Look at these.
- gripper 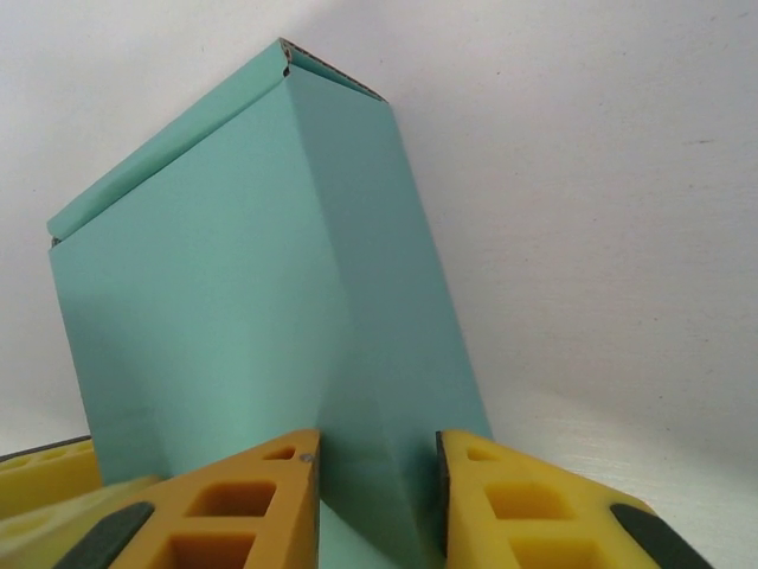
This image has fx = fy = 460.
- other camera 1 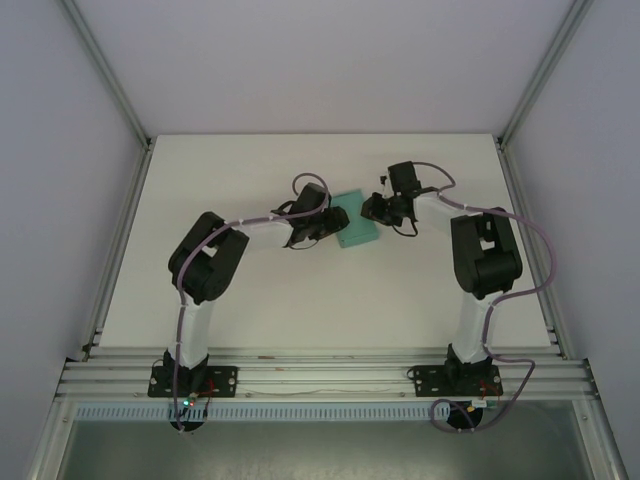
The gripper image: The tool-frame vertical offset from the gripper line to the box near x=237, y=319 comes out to 0.022 m up.
